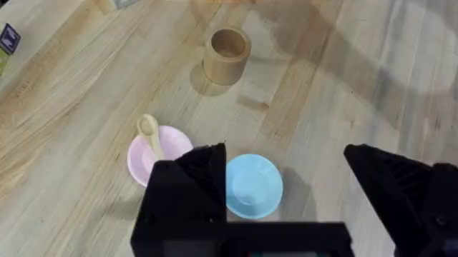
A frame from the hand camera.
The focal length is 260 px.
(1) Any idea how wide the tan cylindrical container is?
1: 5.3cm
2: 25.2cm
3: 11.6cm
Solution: 1
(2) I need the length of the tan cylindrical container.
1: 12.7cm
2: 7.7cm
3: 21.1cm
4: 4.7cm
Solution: 2
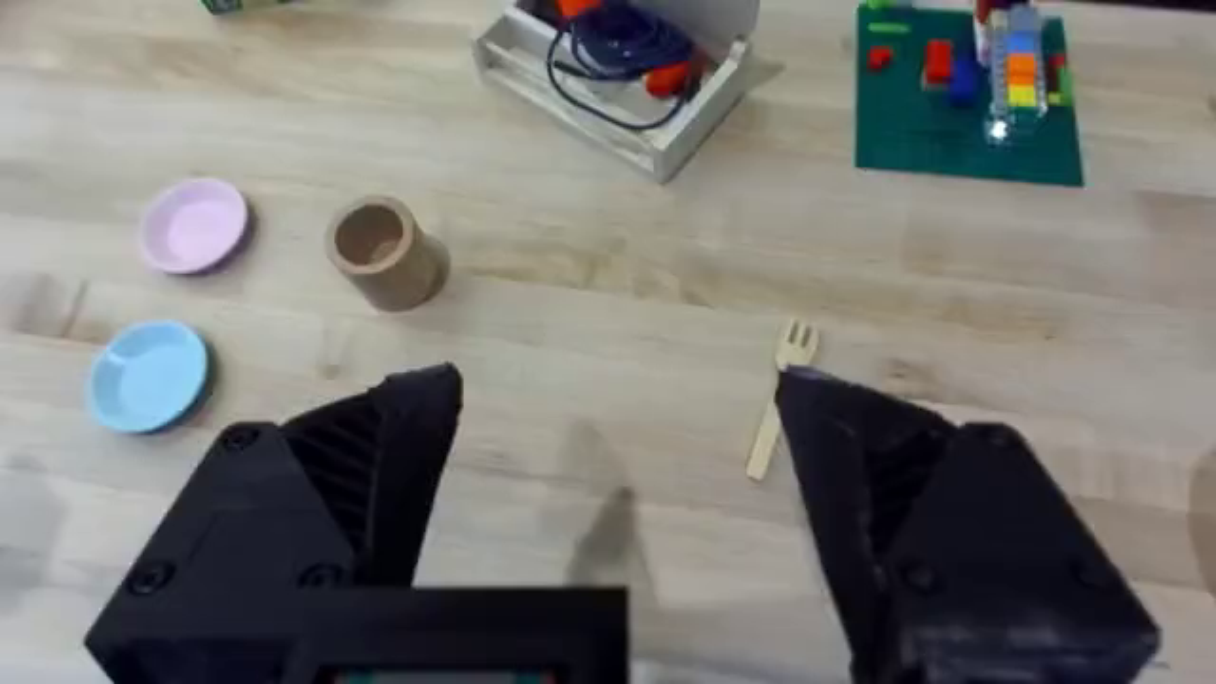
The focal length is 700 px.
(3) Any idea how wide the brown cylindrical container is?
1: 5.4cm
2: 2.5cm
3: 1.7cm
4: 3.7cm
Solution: 1
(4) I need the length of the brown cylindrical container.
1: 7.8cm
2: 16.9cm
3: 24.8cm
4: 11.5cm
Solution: 1
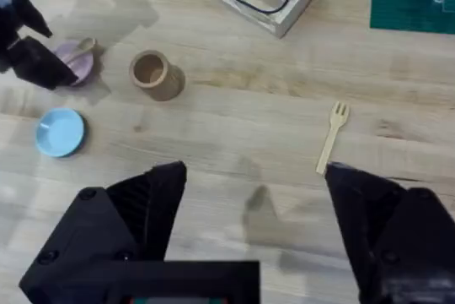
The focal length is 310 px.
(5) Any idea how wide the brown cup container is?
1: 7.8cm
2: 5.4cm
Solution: 2
